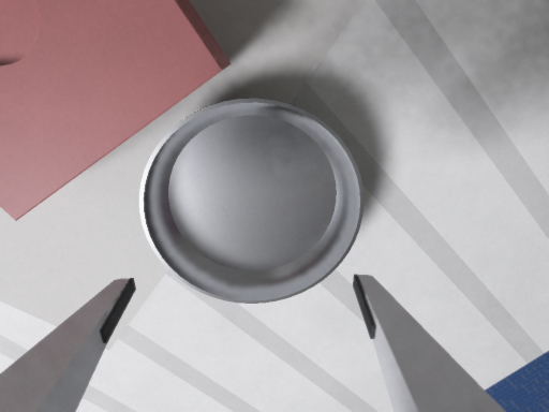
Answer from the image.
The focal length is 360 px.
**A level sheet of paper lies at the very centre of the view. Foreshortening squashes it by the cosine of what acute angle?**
24 deg

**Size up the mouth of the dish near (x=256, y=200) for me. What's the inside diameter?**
0.097 metres

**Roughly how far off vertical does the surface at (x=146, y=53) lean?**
90 deg

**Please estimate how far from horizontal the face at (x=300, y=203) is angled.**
0 deg

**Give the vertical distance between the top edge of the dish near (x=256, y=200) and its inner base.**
0.016 metres

